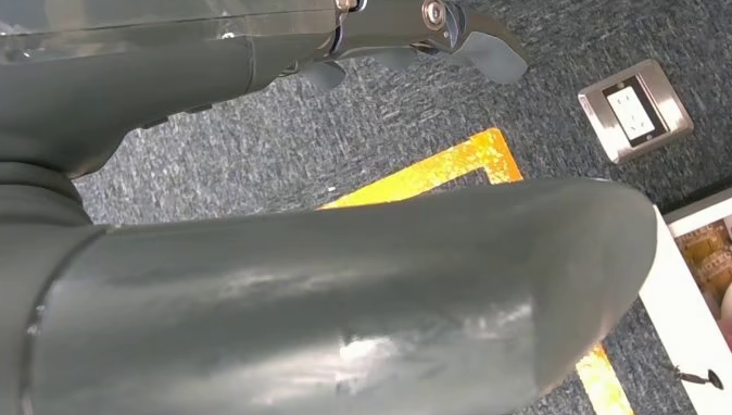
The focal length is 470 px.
**Question:** Quick one: depth of the floor socket located at (634, 110), in cm? Reply in plain English.
**Answer:** The camera sees the floor socket located at (634, 110) at a depth of 67.2cm.

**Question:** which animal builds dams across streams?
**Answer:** a beaver

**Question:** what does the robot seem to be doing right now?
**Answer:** it's hard to tell, but its hand looks open and isn't clearly holding anything.

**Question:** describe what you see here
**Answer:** a dark grey robot hand reaches over a grey carpet with orange-yellow tape on it, with a metal-framed outlet and part of a white object off to the right.

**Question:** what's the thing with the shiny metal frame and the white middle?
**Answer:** it's a power outlet set into the floor.

